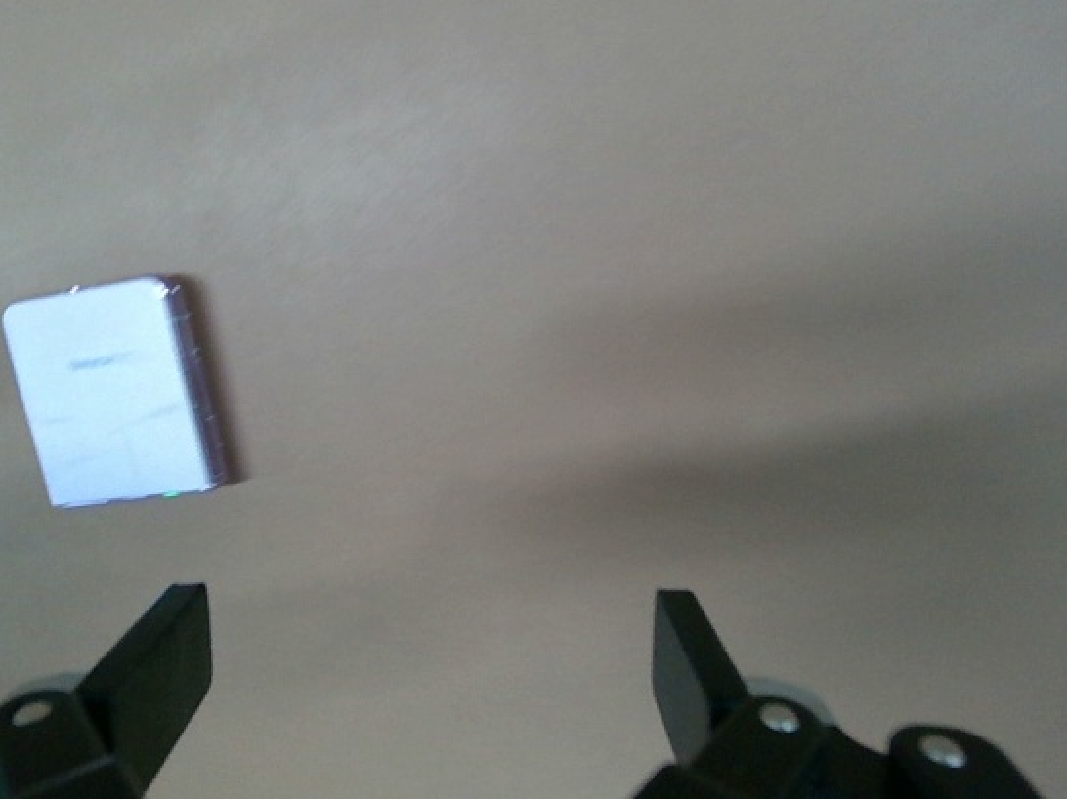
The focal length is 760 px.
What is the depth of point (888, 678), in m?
0.279
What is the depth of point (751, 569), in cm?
28.1
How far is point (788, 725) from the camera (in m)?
0.102
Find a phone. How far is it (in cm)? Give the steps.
Location: (112, 391)
Endpoints: (90, 287), (143, 498)
Size in the image = √((143 - 90)² + (498 - 287)²) = 218 px
Actual size ≈ 8.5 cm
Depth = focal length × actual size / size in the image = 760 × 8.5 / 218 = 29.6 cm
